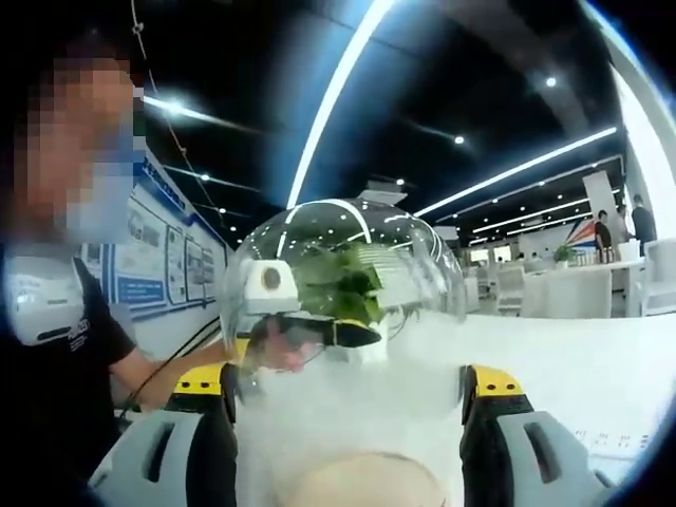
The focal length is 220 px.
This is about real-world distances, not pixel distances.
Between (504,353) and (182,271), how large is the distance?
3.762 meters

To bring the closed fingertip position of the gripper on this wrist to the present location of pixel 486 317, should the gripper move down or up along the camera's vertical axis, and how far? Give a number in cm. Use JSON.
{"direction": "down", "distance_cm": 20.4}

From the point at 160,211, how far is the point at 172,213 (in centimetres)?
42.8

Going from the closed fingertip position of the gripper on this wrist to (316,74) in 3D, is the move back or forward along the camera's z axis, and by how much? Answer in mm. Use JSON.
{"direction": "forward", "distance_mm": 1432}

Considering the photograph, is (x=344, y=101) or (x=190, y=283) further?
(x=190, y=283)

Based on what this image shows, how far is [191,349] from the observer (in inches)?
106.06

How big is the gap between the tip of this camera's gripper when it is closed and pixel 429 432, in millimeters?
242

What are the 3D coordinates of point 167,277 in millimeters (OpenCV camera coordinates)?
(-2364, 220, 2243)

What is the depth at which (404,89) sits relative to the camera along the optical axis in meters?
1.793

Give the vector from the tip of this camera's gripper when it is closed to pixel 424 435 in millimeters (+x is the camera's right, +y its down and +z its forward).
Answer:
(97, 190, 101)

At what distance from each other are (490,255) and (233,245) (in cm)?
671.1

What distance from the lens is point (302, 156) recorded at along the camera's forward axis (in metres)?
2.582

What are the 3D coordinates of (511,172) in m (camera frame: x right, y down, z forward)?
(2.854, -1.524, 2.878)

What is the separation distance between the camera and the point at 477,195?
384.8 centimetres

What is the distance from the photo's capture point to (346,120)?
2312 mm

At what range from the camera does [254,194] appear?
379.3 centimetres

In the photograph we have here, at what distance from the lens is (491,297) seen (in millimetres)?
3930

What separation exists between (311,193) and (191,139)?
2422 millimetres

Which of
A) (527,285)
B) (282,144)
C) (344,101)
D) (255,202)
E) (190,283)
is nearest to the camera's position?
(527,285)

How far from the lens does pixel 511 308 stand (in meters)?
2.065

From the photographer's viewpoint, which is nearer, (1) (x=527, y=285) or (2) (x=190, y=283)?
(1) (x=527, y=285)

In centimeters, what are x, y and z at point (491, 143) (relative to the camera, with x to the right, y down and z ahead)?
(208.8, -169.7, 240.0)

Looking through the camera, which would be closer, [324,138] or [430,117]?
[430,117]

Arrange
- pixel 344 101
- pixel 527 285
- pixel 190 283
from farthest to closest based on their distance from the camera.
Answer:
pixel 190 283
pixel 344 101
pixel 527 285

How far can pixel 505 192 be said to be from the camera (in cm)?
361.5

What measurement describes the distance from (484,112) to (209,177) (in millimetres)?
4111

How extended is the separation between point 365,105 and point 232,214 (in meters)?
3.696
